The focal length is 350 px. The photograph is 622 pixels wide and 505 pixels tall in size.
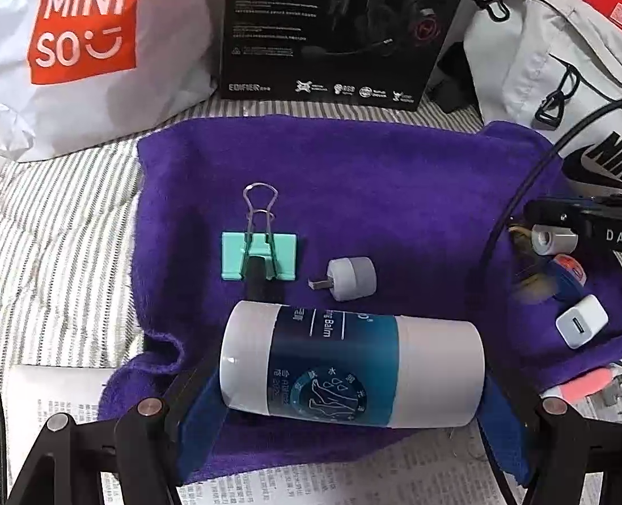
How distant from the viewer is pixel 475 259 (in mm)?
227

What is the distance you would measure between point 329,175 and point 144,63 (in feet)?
0.537

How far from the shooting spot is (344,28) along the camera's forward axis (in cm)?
26.1

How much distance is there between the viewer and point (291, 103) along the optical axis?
32.0 centimetres

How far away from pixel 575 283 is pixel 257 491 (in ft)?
0.808

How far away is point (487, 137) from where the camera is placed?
0.886 ft

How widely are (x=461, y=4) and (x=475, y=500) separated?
463mm

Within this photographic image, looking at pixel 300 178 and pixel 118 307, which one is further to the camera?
pixel 300 178

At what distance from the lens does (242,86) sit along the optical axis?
0.301m

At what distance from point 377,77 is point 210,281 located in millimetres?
252

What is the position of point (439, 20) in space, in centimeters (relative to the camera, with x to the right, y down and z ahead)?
(11.3, -21.7, 25.5)

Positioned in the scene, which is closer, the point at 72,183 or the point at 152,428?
the point at 152,428

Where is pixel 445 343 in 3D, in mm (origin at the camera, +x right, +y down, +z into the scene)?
(38, 26, 92)

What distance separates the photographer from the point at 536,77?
0.248m

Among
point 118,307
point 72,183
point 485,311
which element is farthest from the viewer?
point 72,183

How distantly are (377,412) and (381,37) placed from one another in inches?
12.04

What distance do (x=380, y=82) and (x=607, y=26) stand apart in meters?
0.262

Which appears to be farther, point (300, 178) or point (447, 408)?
point (300, 178)

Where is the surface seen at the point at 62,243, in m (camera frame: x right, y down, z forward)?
(-0.175, -0.005, 0.200)

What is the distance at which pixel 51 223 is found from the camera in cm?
20.7

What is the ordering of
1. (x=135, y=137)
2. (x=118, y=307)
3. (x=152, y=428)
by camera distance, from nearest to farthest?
1. (x=152, y=428)
2. (x=118, y=307)
3. (x=135, y=137)

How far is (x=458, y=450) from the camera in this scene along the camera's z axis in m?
0.154

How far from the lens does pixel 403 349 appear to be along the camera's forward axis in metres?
0.090
